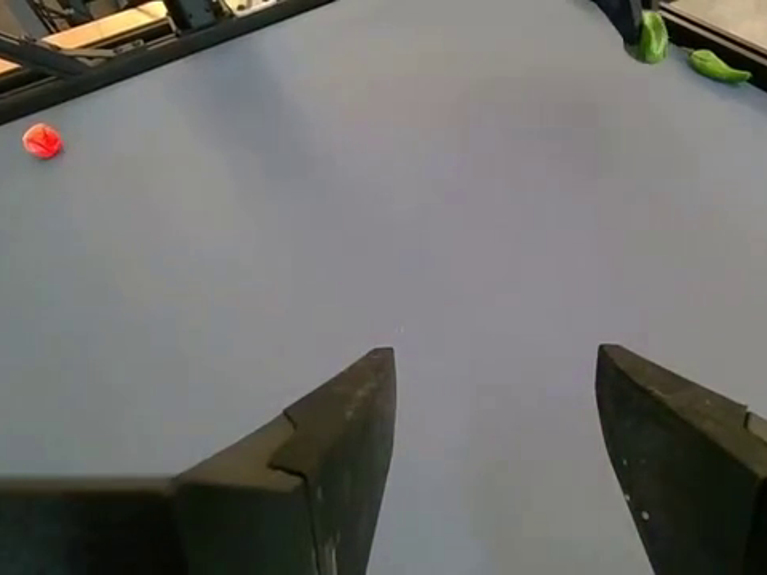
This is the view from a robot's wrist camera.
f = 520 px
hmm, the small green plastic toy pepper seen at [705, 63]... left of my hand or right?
Looks like right.
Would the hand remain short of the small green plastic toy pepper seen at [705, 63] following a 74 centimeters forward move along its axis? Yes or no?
No
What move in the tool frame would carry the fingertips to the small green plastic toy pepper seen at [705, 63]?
Move the gripper 20.9 centimeters right, 7.9 centimeters up and 37.5 centimeters forward.
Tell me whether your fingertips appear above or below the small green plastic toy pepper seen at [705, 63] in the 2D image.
In the 2D image, the fingertips are below the small green plastic toy pepper seen at [705, 63].
